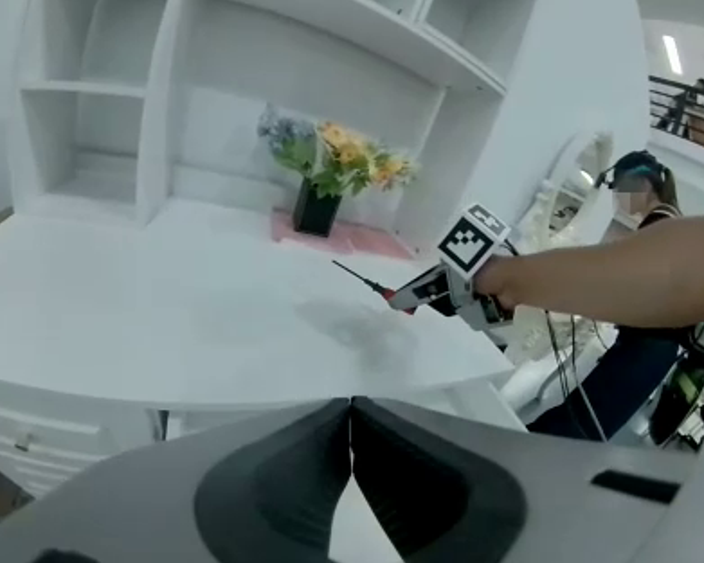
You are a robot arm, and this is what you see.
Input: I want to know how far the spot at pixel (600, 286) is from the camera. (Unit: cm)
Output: 24.4 cm
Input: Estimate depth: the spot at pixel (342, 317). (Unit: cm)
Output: 46.0 cm
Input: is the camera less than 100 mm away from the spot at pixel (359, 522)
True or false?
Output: false
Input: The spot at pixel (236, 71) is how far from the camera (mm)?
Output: 531 mm
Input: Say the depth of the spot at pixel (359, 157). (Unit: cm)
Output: 48.3 cm
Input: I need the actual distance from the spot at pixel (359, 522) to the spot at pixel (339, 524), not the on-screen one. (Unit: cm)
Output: 2.7 cm
